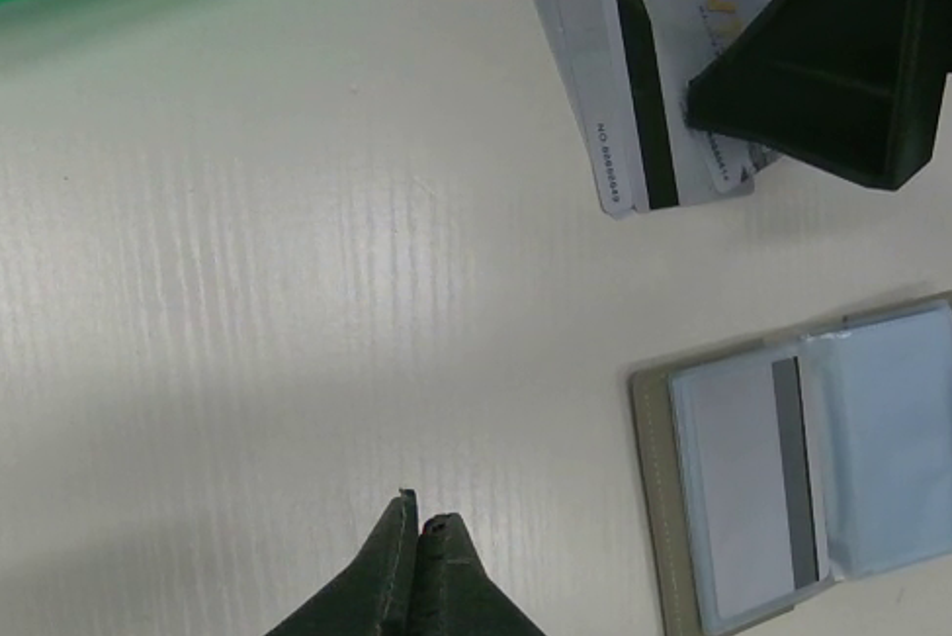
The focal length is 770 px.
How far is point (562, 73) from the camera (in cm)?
23.7
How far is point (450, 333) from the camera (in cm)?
22.7
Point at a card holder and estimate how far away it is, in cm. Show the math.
Position in the image: (810, 454)
Opposite edges: (811, 325), (875, 573)
Size in the image = √((875 - 811)² + (573 - 325)²) = 256 px
Actual size ≈ 9.9 cm
Depth = focal length · actual size / size in the image = 770 · 9.9 / 256 = 29.8 cm
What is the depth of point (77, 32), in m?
0.182
